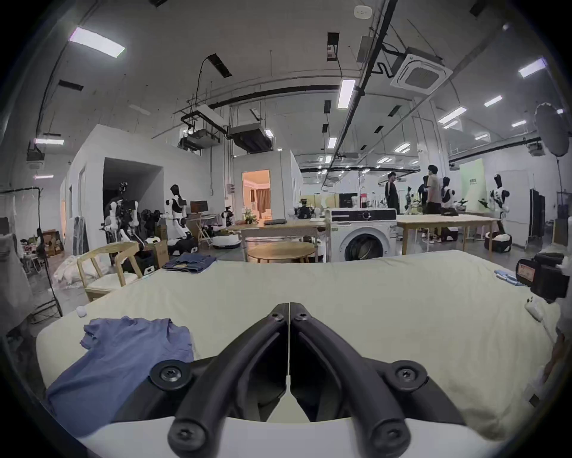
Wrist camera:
Input: distance from camera to the surface at x=409, y=118? Reply in plain English.
Output: It's about 4.68 metres away.
Input: distance from camera to the surface at x=141, y=230? Reply in plain English.
Output: It's about 3.37 metres away.
Input: distance from camera to the surface at x=263, y=149? Reply in plain English.
Output: It's about 5.89 metres away.
Input: distance from camera to the surface at x=340, y=304? Reply in plain English.
Output: It's about 0.49 metres away.
Input: distance from camera to the surface at x=200, y=161? Reply in plain English.
Output: It's about 5.47 metres away.
Input: distance from camera to the surface at x=315, y=245? Reply in plain English.
Output: It's about 1.69 metres away.
Input: If you measured straight from the surface at x=141, y=230 to the surface at x=409, y=118 with a ruler, what would you get? Reply in plain English.
Output: Roughly 9.94 metres in a straight line.
Input: Guess how far the surface at x=155, y=254 is from the lens. Reply in plain English.
Output: Somewhere near 2.26 metres.
